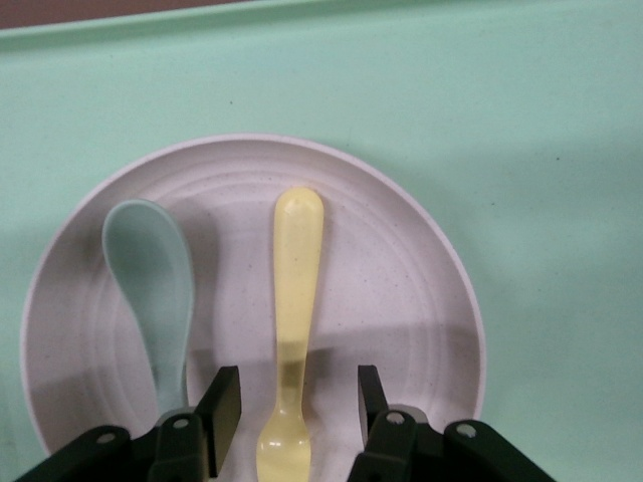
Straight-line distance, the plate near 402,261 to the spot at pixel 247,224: 7.4 centimetres.
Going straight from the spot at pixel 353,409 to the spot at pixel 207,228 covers 11.2 centimetres.
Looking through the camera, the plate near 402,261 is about 18.2 centimetres away.
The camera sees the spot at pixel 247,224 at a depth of 18.2 centimetres.
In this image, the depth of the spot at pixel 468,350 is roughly 17.0 centimetres.
